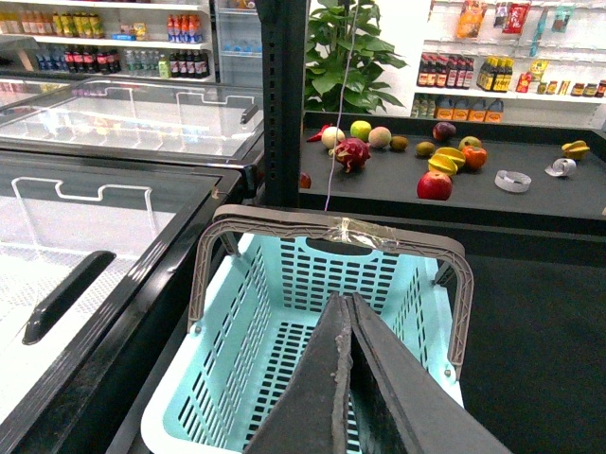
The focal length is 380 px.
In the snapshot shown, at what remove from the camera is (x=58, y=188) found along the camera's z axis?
84.8 centimetres

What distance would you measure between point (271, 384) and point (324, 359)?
54.5cm

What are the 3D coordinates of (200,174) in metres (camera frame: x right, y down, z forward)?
(-0.231, -0.131, 0.853)

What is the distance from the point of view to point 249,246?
562mm

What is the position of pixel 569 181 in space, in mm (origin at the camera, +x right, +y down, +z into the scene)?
(915, -176, 1283)

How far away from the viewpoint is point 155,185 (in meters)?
0.846

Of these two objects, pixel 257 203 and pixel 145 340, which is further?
pixel 257 203

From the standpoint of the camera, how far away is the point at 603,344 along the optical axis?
67.4 cm

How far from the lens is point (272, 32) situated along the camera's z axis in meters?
0.715

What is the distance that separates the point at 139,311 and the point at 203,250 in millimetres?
159

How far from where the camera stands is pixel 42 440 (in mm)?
348

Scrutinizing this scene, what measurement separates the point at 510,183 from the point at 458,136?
42.8 cm

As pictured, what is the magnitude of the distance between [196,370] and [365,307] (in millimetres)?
359

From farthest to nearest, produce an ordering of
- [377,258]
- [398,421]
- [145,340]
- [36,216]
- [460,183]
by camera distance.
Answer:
[460,183] > [36,216] > [377,258] > [145,340] > [398,421]

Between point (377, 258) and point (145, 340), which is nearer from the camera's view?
point (145, 340)

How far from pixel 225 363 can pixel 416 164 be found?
3.556ft

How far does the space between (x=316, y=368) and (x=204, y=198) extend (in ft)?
2.367

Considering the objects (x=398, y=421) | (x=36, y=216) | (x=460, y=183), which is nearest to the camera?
(x=398, y=421)

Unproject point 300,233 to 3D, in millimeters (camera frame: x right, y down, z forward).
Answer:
(-2, 1, 387)

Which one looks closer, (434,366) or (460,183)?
(434,366)

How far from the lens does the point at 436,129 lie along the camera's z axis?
59.39 inches

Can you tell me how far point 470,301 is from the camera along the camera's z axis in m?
0.371

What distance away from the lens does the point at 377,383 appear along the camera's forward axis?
68 millimetres
